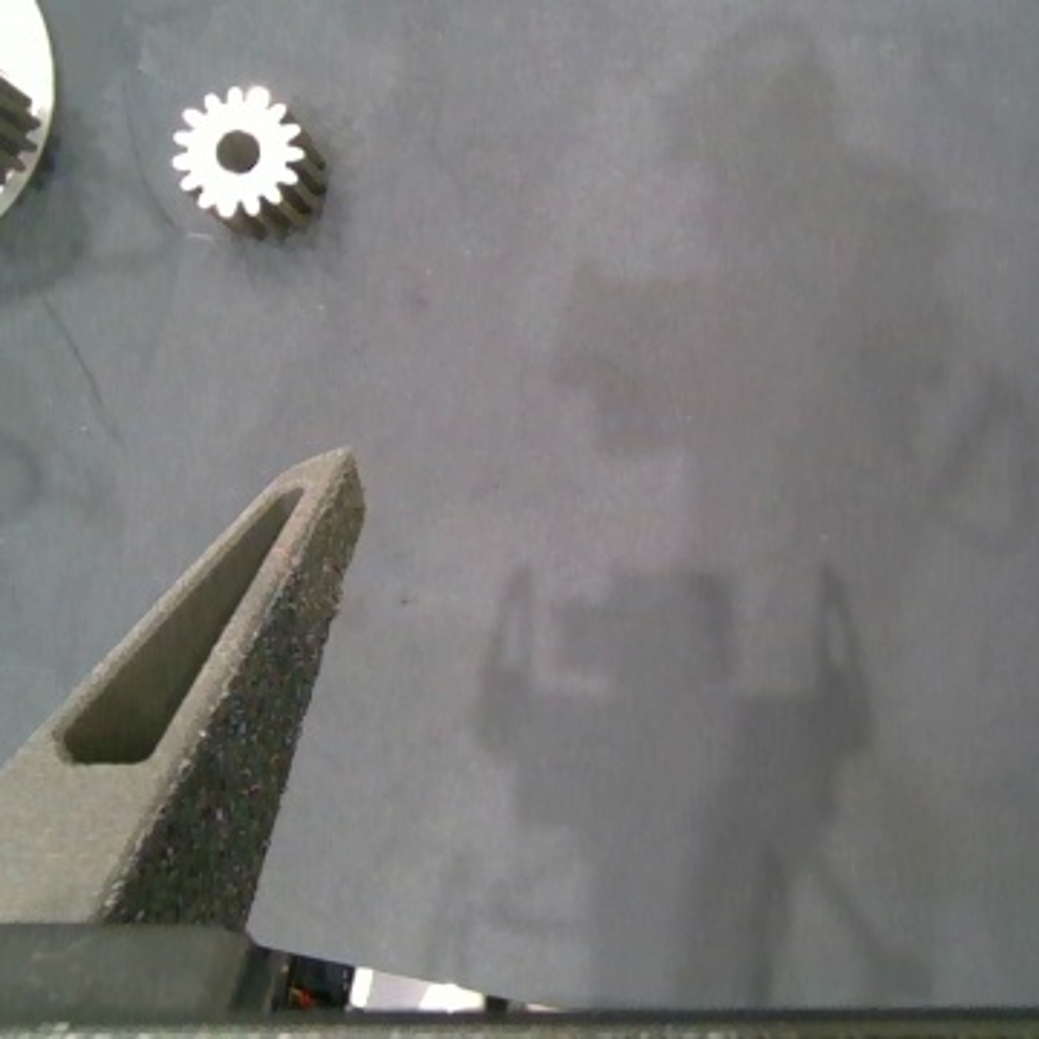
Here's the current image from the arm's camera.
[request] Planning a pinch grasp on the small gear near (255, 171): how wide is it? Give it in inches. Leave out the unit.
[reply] 1.6
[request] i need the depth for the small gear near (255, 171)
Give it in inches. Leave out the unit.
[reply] 11.8
